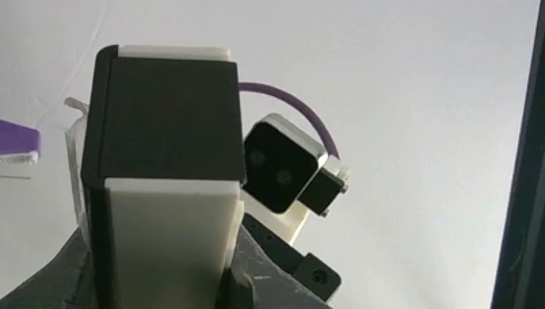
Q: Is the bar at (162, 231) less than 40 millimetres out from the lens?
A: no
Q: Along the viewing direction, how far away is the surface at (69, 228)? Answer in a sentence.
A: I'd say 793 millimetres.
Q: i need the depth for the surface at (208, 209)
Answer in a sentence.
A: It's about 83 millimetres away.
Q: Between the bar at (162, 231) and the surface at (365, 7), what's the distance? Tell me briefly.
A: Around 823 millimetres.
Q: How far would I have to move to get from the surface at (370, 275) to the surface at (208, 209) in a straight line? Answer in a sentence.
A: The distance is about 916 millimetres.
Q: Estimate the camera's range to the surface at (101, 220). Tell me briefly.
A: Looks like 83 millimetres.
